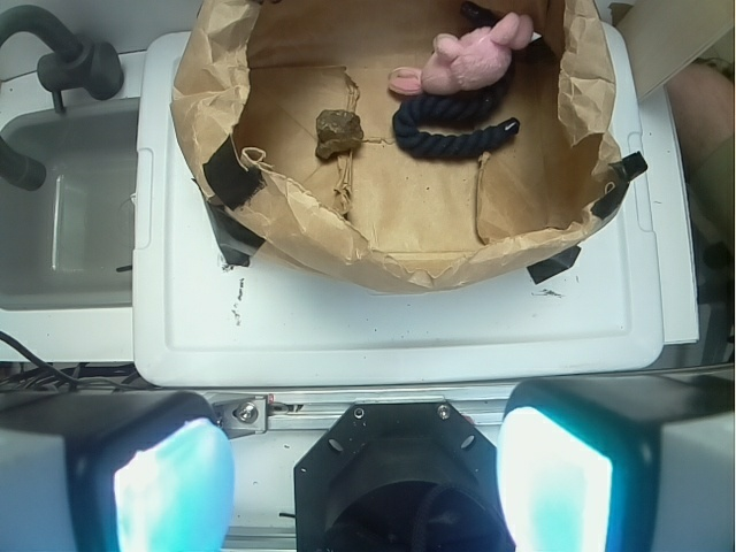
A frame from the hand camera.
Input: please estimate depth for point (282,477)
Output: 293mm
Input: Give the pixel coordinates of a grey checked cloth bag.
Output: Not found
